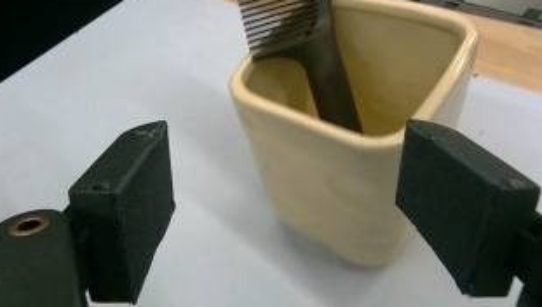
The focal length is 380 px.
Would the dark comb @ (300,18) be more than 8cm from the camera in this shot?
yes
Which sits in front relative to the camera, the surface at (107,248) or the cup @ (356,163)?
the surface at (107,248)
Where along the depth axis is the surface at (345,138), counting from the camera, in centimetres?
12.9cm
Find how much deeper the surface at (35,23) is than the surface at (494,185) in this image. Give it in centimetres.
74.6cm
